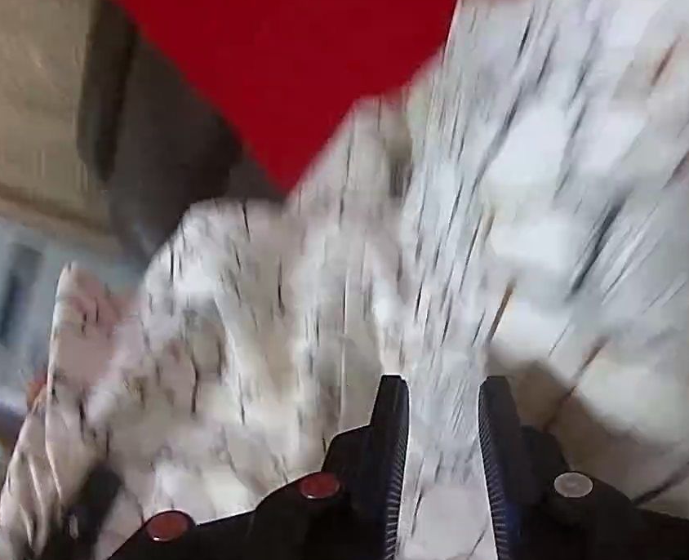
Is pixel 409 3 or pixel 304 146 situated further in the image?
pixel 304 146

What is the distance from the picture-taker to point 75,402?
0.22m

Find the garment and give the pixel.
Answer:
(630, 188)

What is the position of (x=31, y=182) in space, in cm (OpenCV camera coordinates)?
(-84.3, -23.8, 112.4)

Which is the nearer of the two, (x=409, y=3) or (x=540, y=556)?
(x=540, y=556)

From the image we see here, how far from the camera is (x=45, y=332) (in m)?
1.13

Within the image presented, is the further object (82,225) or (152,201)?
(82,225)

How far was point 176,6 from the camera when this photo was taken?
50.6 centimetres

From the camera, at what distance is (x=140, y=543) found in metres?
0.07

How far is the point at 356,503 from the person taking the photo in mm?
84

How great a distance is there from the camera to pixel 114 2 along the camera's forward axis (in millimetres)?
594

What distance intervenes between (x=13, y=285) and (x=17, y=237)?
13.3 cm

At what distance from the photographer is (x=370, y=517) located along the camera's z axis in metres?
0.08

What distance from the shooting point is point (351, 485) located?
0.09 meters

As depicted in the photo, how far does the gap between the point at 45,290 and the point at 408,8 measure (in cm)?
119.3

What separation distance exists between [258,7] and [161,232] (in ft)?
1.77

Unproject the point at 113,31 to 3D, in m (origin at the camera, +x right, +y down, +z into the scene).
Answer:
(-0.363, -0.359, 0.629)

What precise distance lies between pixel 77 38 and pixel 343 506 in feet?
3.39
